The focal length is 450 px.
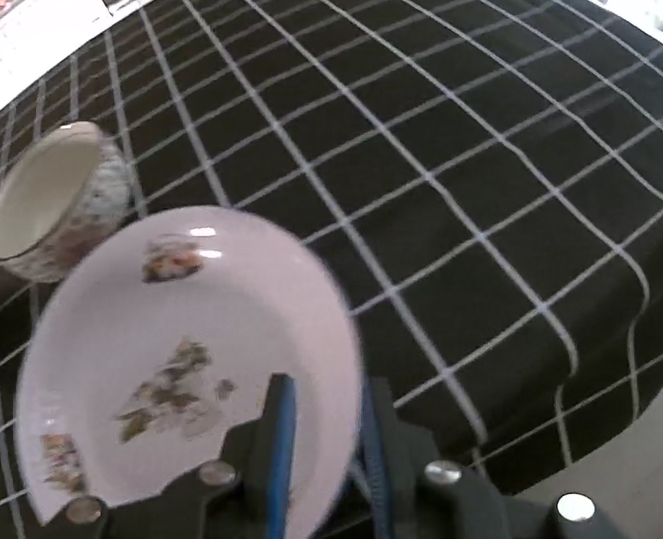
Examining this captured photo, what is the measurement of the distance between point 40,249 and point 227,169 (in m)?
0.12

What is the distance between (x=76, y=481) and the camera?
0.539 ft

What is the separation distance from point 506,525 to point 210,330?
0.16 meters

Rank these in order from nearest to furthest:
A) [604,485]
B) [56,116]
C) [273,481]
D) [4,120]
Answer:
[273,481] → [56,116] → [4,120] → [604,485]

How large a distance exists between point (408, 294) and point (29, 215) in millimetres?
228

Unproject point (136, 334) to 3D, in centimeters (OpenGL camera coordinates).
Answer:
(-9.6, -3.2, -20.2)

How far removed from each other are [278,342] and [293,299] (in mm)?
20

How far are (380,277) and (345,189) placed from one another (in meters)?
0.06

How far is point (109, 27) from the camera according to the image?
1.418ft

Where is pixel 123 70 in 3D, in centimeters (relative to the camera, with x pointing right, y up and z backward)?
(-19.8, 19.1, -35.8)

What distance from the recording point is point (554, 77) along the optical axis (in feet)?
0.76

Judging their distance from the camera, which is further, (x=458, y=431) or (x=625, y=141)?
(x=625, y=141)

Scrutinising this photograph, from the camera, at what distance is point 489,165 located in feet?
0.69

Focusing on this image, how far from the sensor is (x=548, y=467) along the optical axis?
20.8cm

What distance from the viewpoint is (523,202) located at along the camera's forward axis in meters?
0.20

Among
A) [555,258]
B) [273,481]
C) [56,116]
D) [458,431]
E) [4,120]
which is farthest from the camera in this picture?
[4,120]

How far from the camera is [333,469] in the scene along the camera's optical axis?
13.6 cm

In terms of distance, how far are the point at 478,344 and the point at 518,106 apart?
0.472 ft

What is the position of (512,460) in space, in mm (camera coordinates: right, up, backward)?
(93, -97, -198)

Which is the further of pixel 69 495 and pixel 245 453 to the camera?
pixel 69 495

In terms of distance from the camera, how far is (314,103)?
26.3 cm

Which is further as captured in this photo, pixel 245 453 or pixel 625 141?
pixel 625 141

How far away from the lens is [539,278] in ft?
0.57
